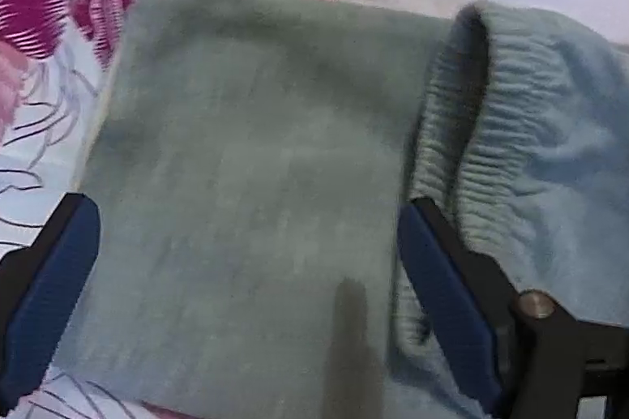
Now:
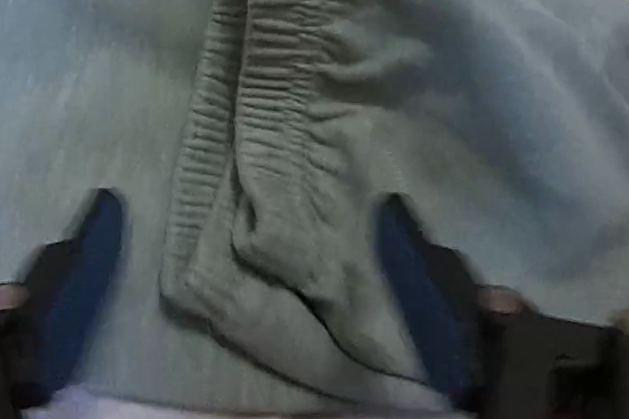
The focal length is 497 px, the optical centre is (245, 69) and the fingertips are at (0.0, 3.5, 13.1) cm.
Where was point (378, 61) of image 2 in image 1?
[572, 144]
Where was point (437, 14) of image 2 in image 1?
[621, 106]
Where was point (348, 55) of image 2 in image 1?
[552, 139]
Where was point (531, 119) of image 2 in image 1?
out of view
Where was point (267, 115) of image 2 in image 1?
[483, 190]
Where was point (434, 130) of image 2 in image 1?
[600, 206]
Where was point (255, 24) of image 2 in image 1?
[490, 108]
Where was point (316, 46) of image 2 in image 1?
[531, 130]
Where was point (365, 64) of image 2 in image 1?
[562, 147]
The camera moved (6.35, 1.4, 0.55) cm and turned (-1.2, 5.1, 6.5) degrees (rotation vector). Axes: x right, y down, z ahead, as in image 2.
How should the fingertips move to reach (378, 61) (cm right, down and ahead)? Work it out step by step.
Match in image 1: (572, 144)
Lens distortion: too large to triangulate
Depth by eye ≈ 15.3 cm
Right of the camera = (x − centre x) × depth / focal length = (378 − 245) × 15.3 / 497 = 4.1 cm
Down from the camera = (y − centre y) × depth / focal length = (61 − 69) × 15.3 / 497 = -0.2 cm
From the fingertips = (right, down, depth) − fingertips = (4.1, -0.2, 15.3) − (0.0, 3.5, 13.1) = (4.1, -3.7, 2.2) cm
Would the fingertips close on that exact spot? no
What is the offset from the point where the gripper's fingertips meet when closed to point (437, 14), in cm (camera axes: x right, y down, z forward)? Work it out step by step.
Match in image 1: (621, 106)
Lens distortion: too large to triangulate
Depth by eye ≈ 14.8 cm
Right of the camera ≈ 6.1 cm
Down from the camera ≈ -1.8 cm
From the fingertips = (right, down, depth) − fingertips = (6.1, -1.8, 14.8) − (0.0, 3.5, 13.1) = (6.1, -5.3, 1.7) cm
Would the fingertips close on that exact spot? no
